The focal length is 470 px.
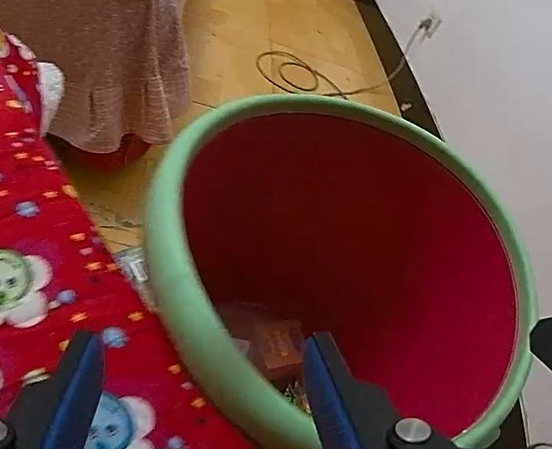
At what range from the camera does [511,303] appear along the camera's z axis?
28.0cm

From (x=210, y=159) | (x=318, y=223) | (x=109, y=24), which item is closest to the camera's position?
(x=210, y=159)

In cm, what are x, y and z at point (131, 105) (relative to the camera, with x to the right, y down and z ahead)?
(-24.8, -20.8, 77.2)

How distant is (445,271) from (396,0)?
1794 millimetres

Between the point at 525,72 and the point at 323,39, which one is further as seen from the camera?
the point at 323,39

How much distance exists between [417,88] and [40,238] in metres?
1.562

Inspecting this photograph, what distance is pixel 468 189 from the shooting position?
0.321 metres

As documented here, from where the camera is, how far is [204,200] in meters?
0.289

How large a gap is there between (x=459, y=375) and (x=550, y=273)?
75.0cm

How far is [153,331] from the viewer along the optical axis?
0.609 feet

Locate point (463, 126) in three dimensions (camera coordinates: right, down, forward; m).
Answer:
(0.552, -0.280, 1.276)

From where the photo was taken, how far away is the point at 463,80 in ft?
4.287

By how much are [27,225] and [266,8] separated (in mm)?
1832

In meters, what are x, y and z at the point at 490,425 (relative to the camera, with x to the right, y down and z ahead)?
(0.115, 0.103, 0.211)

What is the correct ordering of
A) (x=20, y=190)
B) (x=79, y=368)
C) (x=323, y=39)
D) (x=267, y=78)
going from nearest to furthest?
(x=79, y=368)
(x=20, y=190)
(x=267, y=78)
(x=323, y=39)

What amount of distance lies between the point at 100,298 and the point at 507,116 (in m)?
1.184

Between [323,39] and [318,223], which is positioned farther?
[323,39]

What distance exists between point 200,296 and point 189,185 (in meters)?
0.084

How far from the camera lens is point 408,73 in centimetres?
162.4

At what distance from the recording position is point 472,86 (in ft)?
4.141

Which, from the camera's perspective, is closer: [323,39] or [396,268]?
[396,268]

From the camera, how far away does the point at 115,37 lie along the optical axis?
0.678 m

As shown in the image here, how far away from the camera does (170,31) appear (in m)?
0.719
